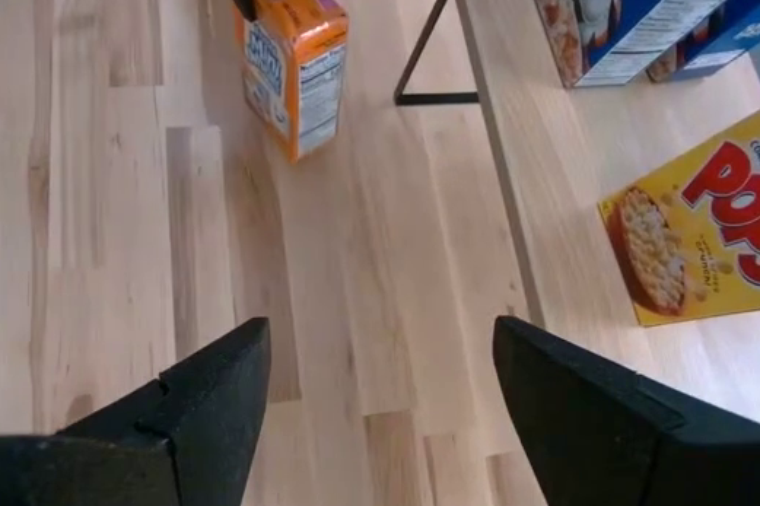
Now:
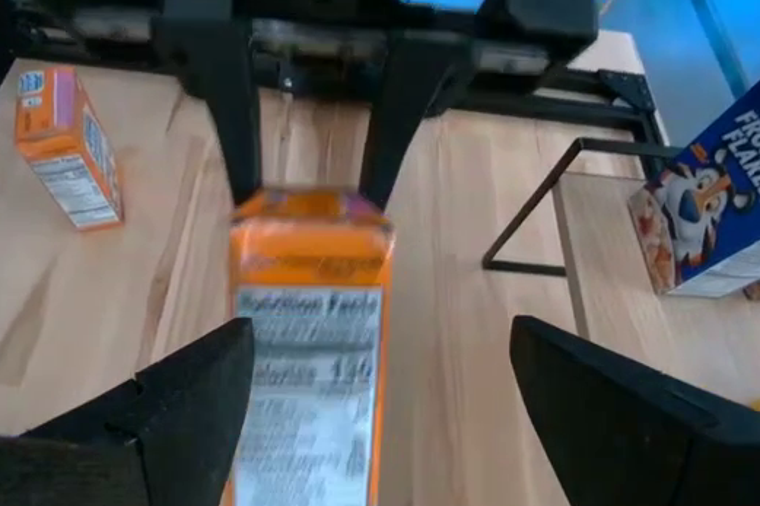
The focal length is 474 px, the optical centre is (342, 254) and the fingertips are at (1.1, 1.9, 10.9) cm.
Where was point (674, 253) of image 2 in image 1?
[581, 37]
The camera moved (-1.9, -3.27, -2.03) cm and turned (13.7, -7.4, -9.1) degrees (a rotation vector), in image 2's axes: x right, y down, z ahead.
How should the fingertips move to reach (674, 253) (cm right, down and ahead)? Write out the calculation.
Match in image 1: (581, 37)
Lens distortion: small
Without the rotation = (581, 37) rotated by (-13.7, 7.4, 9.1) degrees = (667, 195)
Disparity in y = 195 - 253 = -58 px
Pixels from centre = 195 - 254 = -59 px
Depth = (focal length * move down - pixels from centre * move ahead) / disparity = (474 * (-3.27) - (-59) * (-2.03)) / (-58) = (-1549.98 - 119.77) / (-58) = -1669.75 / (-58) = 28.8 cm
Right of the camera: about 20.4 cm
Down from the camera: about -0.1 cm
From the fingertips = (right, down, depth) - fingertips = (20.4, -0.1, 28.8) - (1.1, 1.9, 10.9) = (19.3, -2.0, 17.9) cm
Is that point where the fingertips would close? no
